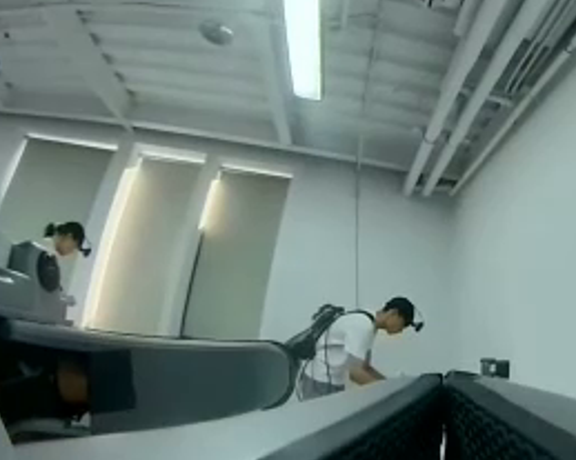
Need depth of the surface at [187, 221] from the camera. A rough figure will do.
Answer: 357 centimetres
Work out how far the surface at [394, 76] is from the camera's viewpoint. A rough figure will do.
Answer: 230 centimetres
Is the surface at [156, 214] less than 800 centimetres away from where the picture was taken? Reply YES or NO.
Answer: YES
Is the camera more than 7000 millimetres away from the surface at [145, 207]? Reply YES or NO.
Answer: NO
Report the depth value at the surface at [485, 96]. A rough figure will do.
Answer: 164 centimetres
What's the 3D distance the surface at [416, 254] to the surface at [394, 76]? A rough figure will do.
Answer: 164 centimetres
